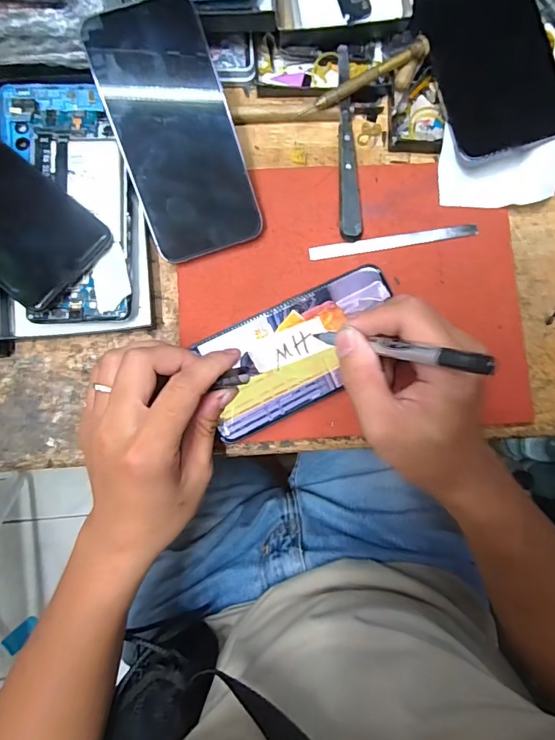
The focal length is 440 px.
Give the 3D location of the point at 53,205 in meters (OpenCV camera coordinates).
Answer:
(-0.149, -0.109, 0.291)

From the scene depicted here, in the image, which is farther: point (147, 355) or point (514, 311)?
point (514, 311)

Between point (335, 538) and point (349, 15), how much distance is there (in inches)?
17.97

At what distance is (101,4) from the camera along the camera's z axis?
0.924ft

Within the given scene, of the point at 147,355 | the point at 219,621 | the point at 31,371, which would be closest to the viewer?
the point at 147,355

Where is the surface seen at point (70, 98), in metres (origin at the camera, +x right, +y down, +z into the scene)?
(-0.154, -0.201, 0.323)

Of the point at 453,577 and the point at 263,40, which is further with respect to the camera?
the point at 453,577

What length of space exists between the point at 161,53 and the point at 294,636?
428 millimetres

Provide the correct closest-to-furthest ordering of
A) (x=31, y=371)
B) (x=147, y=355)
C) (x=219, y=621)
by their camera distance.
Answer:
(x=147, y=355), (x=31, y=371), (x=219, y=621)

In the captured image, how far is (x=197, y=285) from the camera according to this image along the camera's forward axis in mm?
319

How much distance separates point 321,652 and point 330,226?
1.044 feet

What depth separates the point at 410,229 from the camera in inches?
13.15

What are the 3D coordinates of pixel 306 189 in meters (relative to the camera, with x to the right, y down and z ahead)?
(0.022, -0.136, 0.329)

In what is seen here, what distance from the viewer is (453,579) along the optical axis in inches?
17.12

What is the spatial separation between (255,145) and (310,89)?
0.207 ft

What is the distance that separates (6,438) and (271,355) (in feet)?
0.633

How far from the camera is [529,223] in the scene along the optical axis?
0.342 m

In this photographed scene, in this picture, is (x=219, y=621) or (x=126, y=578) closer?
(x=126, y=578)

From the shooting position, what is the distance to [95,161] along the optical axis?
313mm

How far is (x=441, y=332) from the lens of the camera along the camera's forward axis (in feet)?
0.772

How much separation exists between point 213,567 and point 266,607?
88 millimetres

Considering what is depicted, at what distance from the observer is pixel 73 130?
0.312 meters

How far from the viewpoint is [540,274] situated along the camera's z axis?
13.30 inches
